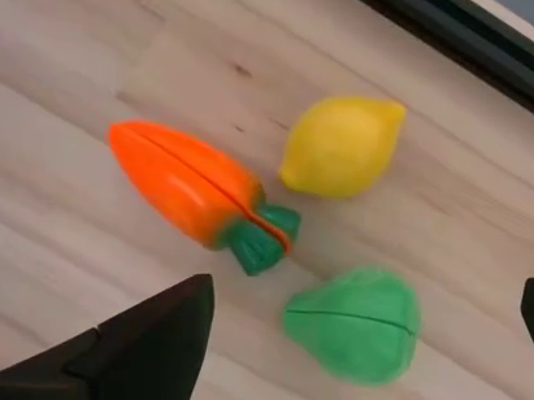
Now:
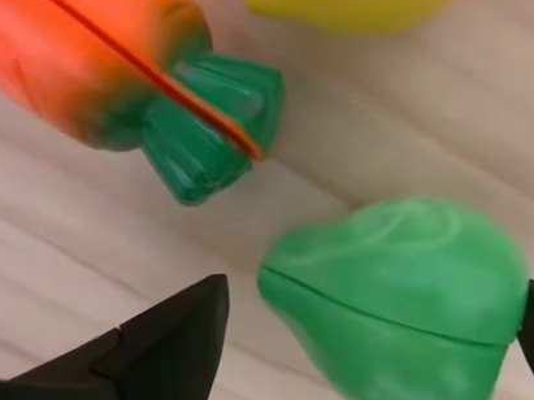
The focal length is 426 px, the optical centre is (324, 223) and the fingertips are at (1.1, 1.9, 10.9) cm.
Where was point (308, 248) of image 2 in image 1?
[310, 293]
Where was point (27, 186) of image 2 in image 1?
[142, 275]
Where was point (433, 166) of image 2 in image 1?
[371, 259]
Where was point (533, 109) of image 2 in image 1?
[420, 232]
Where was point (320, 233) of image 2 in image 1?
[315, 286]
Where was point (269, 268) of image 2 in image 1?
[290, 310]
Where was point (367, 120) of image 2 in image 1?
[336, 236]
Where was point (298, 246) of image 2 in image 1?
[304, 294]
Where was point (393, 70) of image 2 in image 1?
[350, 214]
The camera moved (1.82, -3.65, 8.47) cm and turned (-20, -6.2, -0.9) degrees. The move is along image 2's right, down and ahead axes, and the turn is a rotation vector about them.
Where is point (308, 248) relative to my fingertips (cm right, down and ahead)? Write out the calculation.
Match in image 1: (310, 293)
Lens distortion: small
Corrected for the turn = (310, 293) rotated by (20, 6.2, 0.9) degrees = (357, 143)
Disparity in y = 143 - 248 = -105 px
Pixels from centre = 143 - 223 = -80 px
Depth = (focal length · move down - pixels from centre · move ahead) / disparity = (426 · (-3.65) - (-80) · 8.47) / (-105) = (-1554.9 - (-677.6)) / (-105) = -877.3 / (-105) = 8.4 cm
Right of the camera = (x - centre x) · depth / focal length = (308 - 324) · 8.4 / 426 = -0.3 cm
Down from the camera = (y - centre y) · depth / focal length = (248 - 223) · 8.4 / 426 = 0.5 cm
Offset = (right, down, depth) - fingertips = (-0.3, 0.5, 8.4) - (1.1, 1.9, 10.9) = (-1.4, -1.4, -2.5) cm
Between the fingers? no
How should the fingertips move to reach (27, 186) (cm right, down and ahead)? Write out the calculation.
Match in image 1: (142, 275)
Lens distortion: small
Corrected for the turn = (142, 275) rotated by (20, 6.2, 0.9) degrees = (192, 123)
Disparity in x = 192 - 27 = 165 px
Pixels from centre = 192 - 324 = -132 px
Depth = (focal length · move right - pixels from centre · move ahead) / disparity = (426 · 1.82 - (-132) · 8.47) / 165 = (775.32 - (-1118.04)) / 165 = 1893.36 / 165 = 11.5 cm
Right of the camera = (x - centre x) · depth / focal length = (27 - 324) · 11.5 / 426 = -8.0 cm
Down from the camera = (y - centre y) · depth / focal length = (186 - 223) · 11.5 / 426 = -1.0 cm
Offset = (right, down, depth) - fingertips = (-8.0, -1.0, 11.5) - (1.1, 1.9, 10.9) = (-9.1, -2.9, 0.6) cm
Between the fingers? no
